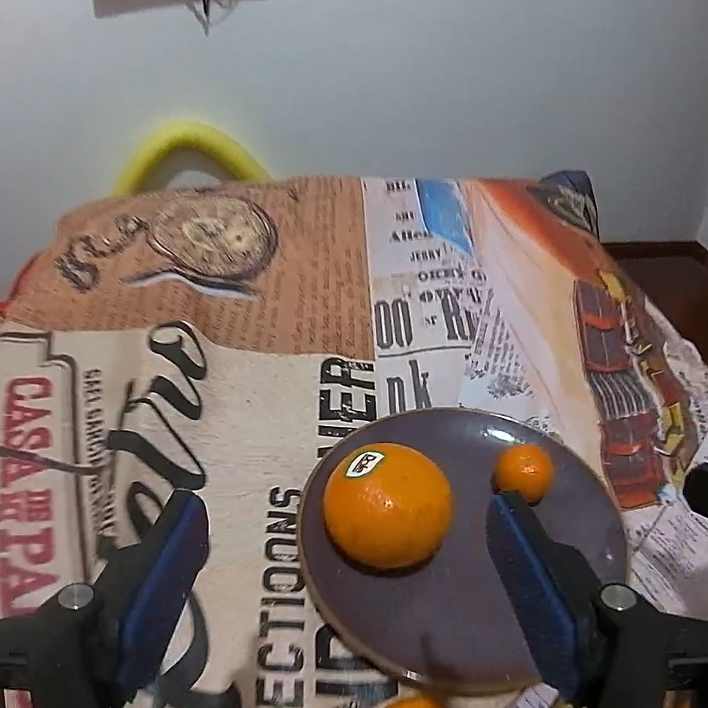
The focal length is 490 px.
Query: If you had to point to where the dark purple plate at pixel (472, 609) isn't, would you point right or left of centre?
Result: Left.
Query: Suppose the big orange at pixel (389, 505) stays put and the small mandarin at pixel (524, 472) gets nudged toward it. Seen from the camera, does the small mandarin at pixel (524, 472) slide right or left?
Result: Left.
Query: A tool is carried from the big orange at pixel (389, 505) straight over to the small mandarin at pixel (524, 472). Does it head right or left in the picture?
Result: Right.
